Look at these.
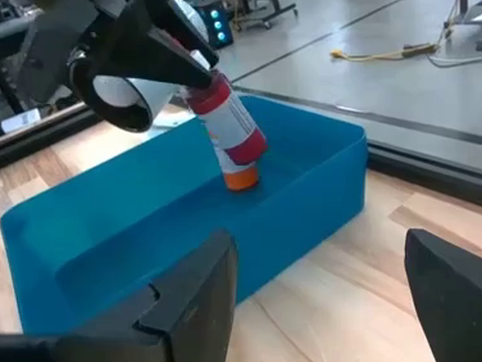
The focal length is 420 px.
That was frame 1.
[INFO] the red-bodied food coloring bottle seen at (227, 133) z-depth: 32.8 cm
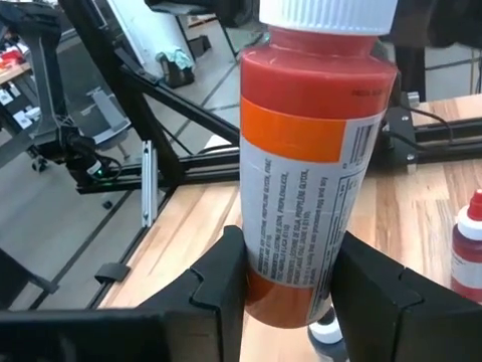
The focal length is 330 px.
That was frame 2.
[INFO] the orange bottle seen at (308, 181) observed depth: 6.9 cm
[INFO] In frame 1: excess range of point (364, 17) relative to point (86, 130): 335.6 cm
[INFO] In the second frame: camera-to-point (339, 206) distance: 7.4 cm
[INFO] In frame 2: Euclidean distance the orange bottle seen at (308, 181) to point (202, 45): 526.1 cm
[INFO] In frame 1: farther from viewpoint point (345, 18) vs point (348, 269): point (345, 18)
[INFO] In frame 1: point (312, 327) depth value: 25.7 cm
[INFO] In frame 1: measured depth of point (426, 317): 9.0 cm
